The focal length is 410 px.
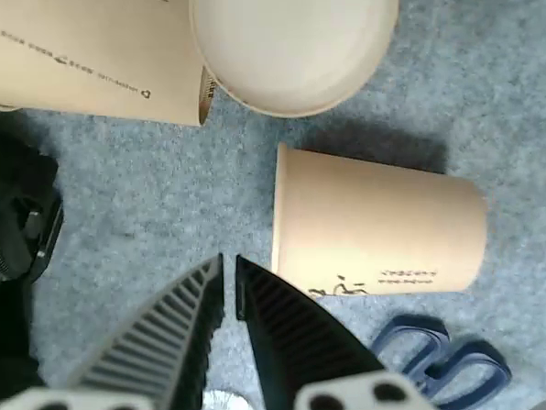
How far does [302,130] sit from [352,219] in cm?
6.6

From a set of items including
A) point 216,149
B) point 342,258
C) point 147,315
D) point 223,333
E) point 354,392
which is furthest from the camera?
point 223,333

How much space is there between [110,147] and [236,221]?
84mm

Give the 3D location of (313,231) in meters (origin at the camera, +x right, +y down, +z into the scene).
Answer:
(0.017, 0.011, 0.169)

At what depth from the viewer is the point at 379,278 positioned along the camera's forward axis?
0.183 meters

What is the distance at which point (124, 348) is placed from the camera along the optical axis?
0.292 feet

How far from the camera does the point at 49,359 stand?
1.094ft

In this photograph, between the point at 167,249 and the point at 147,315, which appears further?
the point at 167,249

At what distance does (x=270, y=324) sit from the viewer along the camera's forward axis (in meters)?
0.101

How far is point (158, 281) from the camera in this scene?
278 millimetres

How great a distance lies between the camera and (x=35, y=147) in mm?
243

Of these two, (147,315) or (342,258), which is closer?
(147,315)

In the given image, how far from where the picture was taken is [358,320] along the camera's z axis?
0.271m

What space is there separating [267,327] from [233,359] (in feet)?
0.726

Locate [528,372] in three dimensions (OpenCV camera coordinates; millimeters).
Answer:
(168, 110, 274)

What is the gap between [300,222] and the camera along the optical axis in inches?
6.59

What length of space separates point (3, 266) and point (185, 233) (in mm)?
98

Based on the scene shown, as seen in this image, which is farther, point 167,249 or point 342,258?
point 167,249

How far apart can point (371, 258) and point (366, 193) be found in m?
0.028

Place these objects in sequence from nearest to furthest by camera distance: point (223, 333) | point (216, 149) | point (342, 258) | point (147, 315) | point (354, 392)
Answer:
point (354, 392), point (147, 315), point (342, 258), point (216, 149), point (223, 333)

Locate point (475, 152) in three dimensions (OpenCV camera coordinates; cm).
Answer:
(10.2, -2.6, 21.1)

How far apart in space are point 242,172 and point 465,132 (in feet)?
0.386

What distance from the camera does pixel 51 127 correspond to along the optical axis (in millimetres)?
236
